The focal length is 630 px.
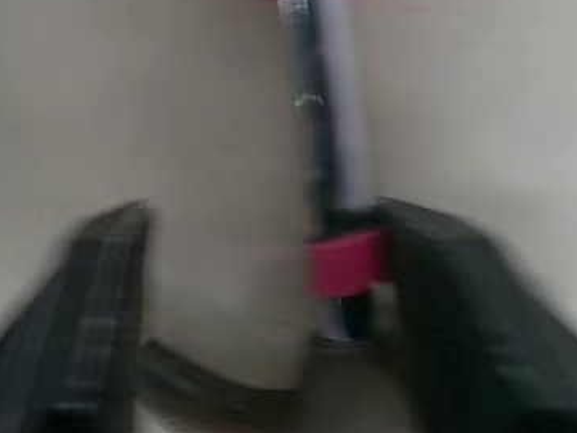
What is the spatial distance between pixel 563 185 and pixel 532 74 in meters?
0.019

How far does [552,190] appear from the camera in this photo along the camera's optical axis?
0.354 ft

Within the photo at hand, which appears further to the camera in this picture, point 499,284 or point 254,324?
point 254,324

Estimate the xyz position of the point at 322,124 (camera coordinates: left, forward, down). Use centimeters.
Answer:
(-0.5, 9.9, -1.5)

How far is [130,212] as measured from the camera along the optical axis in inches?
4.01

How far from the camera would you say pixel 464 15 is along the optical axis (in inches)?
4.11

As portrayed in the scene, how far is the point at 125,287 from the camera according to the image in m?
0.073

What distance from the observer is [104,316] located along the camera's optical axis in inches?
2.62

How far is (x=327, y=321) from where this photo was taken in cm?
10.5

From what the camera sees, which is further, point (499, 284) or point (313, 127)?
point (313, 127)

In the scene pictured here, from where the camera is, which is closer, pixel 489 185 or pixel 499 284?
pixel 499 284

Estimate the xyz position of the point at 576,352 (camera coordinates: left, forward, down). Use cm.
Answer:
(-3.0, 7.2, 1.4)

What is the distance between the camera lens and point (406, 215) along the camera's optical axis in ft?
0.317

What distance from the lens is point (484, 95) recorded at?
4.17 inches

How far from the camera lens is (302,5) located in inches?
3.75

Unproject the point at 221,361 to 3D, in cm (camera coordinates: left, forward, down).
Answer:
(1.2, 11.2, 2.5)

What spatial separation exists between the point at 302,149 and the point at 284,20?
0.022 metres

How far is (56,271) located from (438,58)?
69 millimetres

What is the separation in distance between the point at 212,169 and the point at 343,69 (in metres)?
0.028

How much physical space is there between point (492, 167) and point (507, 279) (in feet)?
0.114
